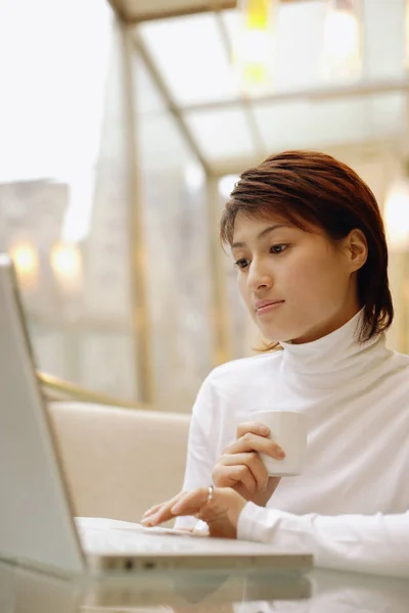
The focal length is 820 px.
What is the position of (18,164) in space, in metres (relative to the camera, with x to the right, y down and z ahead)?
(-0.73, -0.56, 3.24)

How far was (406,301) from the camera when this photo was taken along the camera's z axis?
5758 mm

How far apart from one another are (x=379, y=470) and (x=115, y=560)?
1.94 feet

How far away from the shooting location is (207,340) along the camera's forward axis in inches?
254

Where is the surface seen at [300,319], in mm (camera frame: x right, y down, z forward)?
(137, 18, 1176)

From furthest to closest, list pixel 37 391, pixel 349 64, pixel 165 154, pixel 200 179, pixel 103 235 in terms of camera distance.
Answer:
1. pixel 200 179
2. pixel 165 154
3. pixel 103 235
4. pixel 349 64
5. pixel 37 391

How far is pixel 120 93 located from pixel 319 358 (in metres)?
4.13

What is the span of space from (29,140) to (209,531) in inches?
103

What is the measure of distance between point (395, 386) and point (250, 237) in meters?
0.31

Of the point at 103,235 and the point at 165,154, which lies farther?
the point at 165,154

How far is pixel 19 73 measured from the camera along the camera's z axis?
126 inches

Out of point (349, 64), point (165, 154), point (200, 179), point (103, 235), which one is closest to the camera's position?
point (349, 64)

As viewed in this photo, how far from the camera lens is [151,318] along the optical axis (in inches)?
201

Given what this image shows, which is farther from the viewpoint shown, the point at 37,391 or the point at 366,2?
the point at 366,2

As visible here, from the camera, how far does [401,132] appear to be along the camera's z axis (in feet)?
20.0

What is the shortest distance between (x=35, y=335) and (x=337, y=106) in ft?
10.7

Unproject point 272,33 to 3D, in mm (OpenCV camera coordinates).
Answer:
(263, -1056, 3178)

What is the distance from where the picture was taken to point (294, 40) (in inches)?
205

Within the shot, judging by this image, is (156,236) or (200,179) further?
(200,179)

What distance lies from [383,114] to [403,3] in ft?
3.59

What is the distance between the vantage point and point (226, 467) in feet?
3.26

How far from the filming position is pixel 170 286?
5512mm

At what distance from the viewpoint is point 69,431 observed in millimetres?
1551
